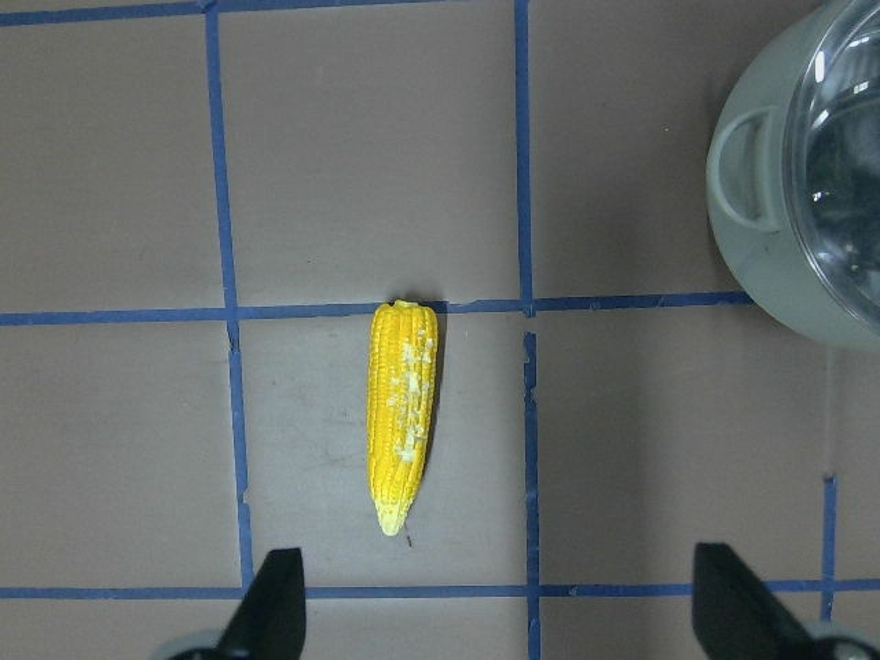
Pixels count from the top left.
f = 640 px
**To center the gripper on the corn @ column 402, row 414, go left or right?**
left

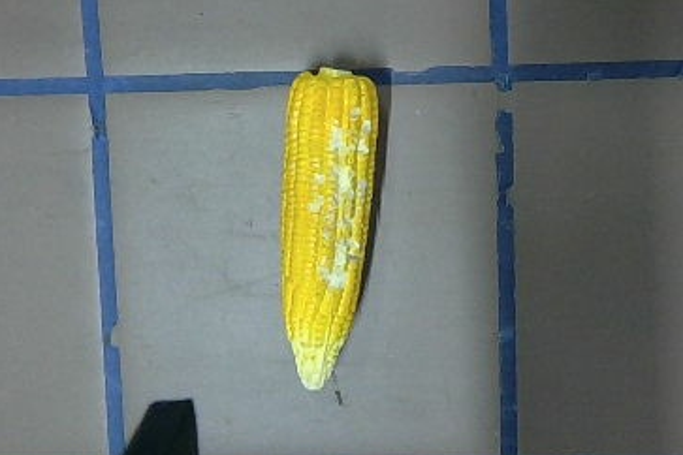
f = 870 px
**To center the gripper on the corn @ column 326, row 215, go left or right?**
left

